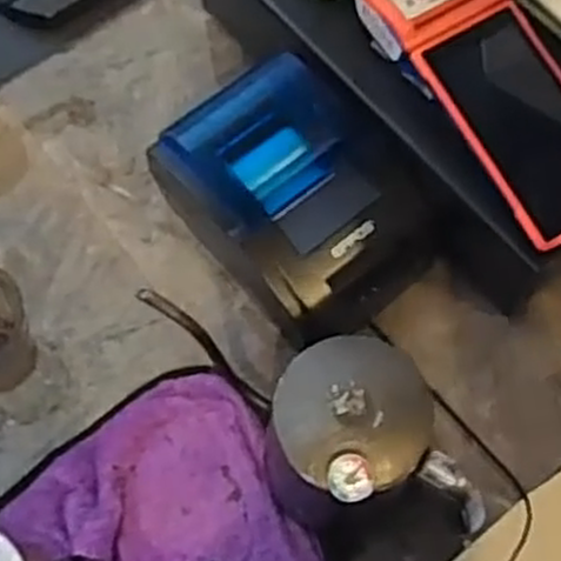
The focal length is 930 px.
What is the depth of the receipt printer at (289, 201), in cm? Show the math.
Edge pixels: (190, 110), (370, 313)
Physical size ≈ 19.0 cm
Size in the image = √((370 − 190)² + (313 − 110)²) = 271 px
Depth = focal length × physical size ÷ size in the image = 930 × 19.0 ÷ 271 = 65.2 cm
